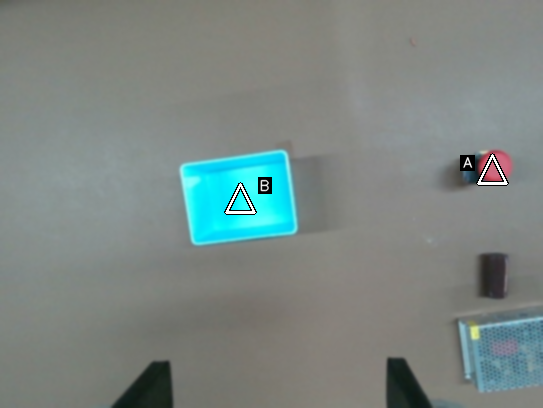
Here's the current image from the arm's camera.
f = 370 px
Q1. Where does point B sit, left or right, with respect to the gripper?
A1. Left

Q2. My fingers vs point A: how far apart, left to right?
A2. 9.5 inches right

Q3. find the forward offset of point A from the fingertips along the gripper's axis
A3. 11.5 inches

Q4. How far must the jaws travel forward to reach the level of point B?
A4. 15.5 inches

